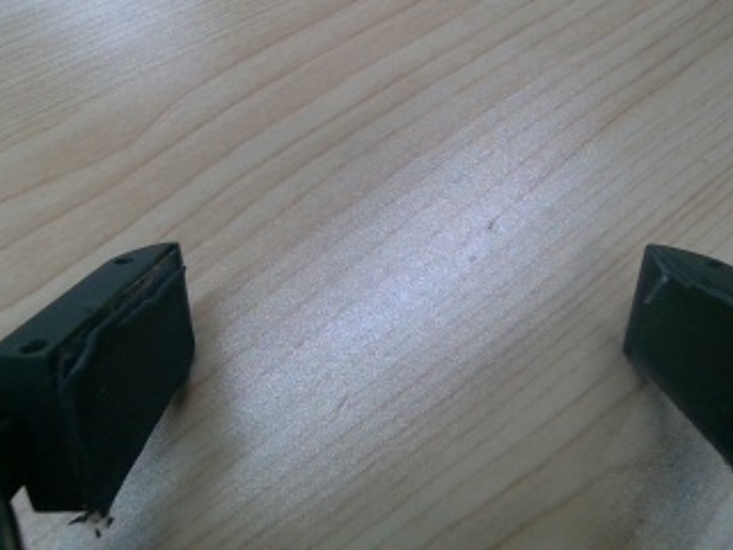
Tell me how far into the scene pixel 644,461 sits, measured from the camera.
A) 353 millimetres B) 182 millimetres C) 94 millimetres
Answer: C
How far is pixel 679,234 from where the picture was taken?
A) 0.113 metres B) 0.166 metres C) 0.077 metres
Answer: A
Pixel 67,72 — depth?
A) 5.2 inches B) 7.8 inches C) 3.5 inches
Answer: A
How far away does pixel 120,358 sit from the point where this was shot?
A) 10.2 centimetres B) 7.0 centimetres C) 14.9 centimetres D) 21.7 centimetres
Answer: B
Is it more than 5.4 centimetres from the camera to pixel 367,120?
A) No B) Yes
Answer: B
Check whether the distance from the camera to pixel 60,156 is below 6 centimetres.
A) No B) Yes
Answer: A
